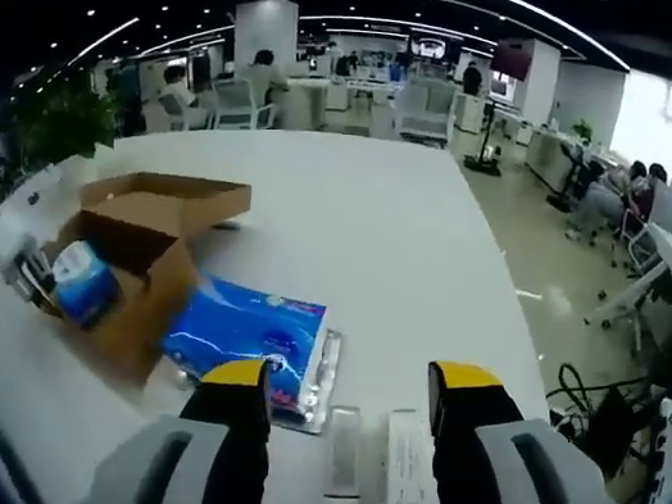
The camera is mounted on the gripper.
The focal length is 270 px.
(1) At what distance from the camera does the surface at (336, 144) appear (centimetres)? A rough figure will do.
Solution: ~80 cm
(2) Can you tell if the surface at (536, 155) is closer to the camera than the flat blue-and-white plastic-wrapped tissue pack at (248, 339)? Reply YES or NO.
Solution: NO
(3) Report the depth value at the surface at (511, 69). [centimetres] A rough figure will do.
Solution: ~204 cm
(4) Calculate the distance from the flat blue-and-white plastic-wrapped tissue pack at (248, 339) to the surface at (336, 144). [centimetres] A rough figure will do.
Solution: ~72 cm
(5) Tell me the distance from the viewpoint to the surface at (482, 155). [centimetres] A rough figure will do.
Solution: ~299 cm
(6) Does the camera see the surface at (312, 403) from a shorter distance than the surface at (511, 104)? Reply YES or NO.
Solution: YES
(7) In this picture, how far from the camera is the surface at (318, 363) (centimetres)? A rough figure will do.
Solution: ~25 cm
